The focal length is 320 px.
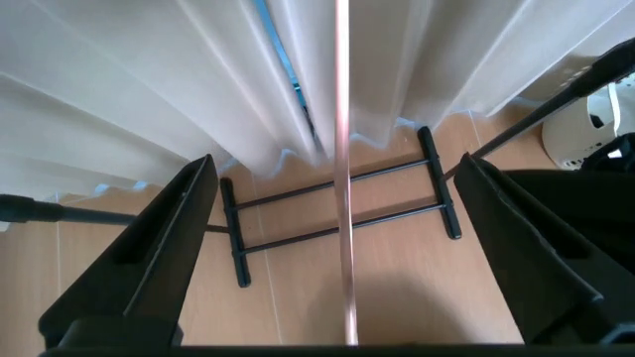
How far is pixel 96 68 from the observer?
1.740 feet

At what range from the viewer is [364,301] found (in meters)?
1.109

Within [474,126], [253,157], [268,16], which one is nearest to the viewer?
[268,16]

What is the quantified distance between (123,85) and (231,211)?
26.74 inches

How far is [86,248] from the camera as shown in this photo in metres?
1.268

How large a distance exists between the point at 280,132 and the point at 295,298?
1.916 feet

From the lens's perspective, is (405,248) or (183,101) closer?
(183,101)

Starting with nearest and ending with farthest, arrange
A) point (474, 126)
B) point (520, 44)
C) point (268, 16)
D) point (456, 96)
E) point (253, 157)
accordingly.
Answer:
point (268, 16), point (520, 44), point (456, 96), point (253, 157), point (474, 126)

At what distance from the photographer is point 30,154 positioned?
2.349ft

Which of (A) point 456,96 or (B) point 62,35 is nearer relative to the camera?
(B) point 62,35

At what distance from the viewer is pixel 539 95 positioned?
3.632 feet

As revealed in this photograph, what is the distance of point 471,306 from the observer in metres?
1.064

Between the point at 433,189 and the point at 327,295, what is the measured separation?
52.3 cm

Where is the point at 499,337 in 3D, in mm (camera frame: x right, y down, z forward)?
(605, 518, 1036)

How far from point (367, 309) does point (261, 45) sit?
3.057 ft

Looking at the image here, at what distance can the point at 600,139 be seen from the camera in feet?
2.671

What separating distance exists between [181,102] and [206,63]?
0.287 ft

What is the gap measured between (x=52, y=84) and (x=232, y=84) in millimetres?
309

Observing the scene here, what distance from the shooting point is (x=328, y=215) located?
3.865 ft

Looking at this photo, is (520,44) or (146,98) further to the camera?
(520,44)

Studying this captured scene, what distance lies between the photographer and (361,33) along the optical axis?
59.9cm

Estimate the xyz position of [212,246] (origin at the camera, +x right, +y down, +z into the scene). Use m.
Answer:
(-0.371, 0.255, 1.205)

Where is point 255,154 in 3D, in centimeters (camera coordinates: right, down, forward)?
(-18.0, -7.5, 102.6)
